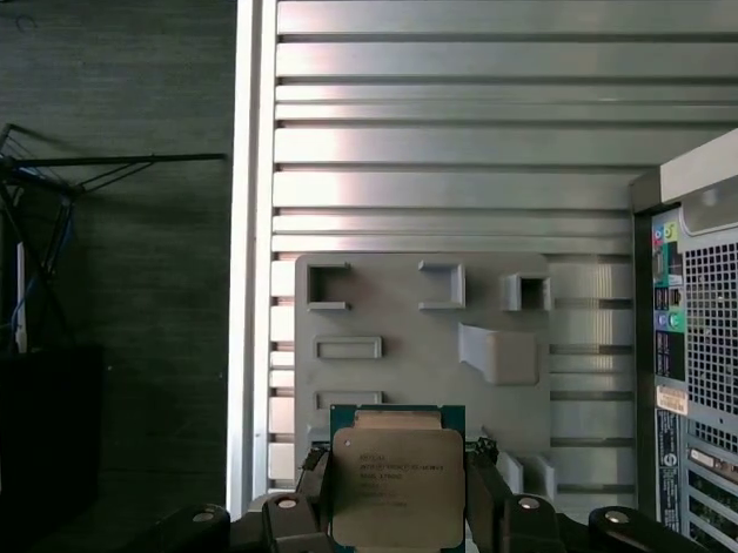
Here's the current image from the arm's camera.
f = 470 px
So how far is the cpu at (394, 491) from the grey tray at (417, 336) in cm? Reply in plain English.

Somewhere around 25.1 cm.

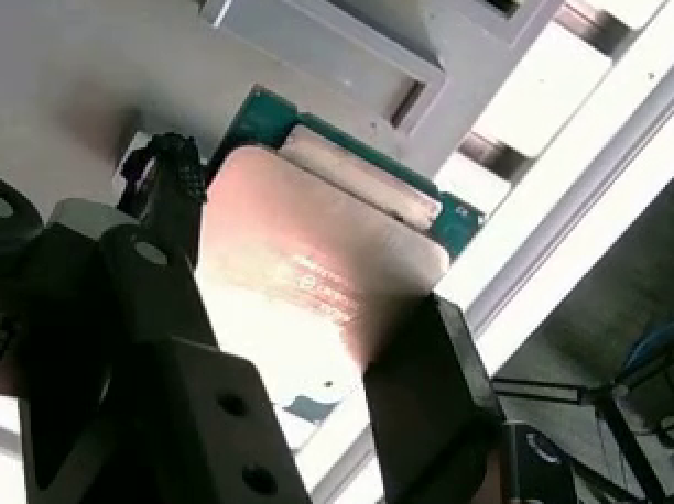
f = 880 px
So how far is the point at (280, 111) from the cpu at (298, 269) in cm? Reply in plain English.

Somewhere around 2.7 cm.

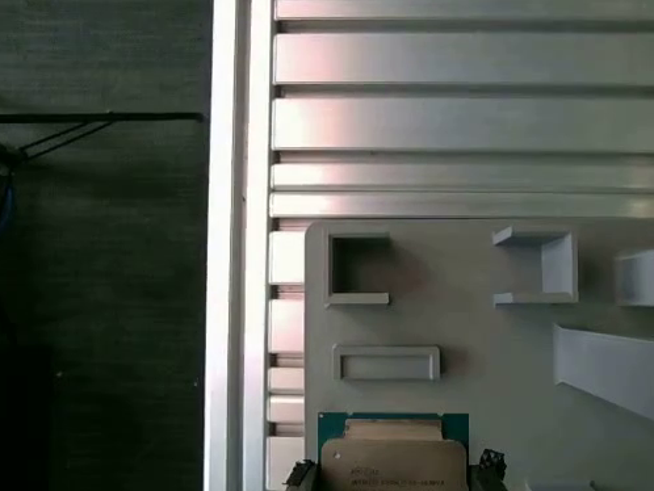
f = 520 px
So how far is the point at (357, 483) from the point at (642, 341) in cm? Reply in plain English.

Somewhere around 12.4 cm.

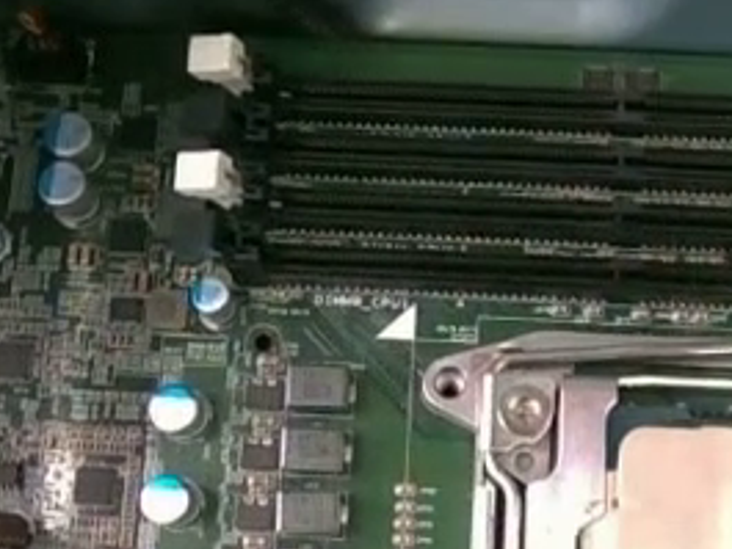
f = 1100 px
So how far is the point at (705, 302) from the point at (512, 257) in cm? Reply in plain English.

Somewhere around 3.4 cm.

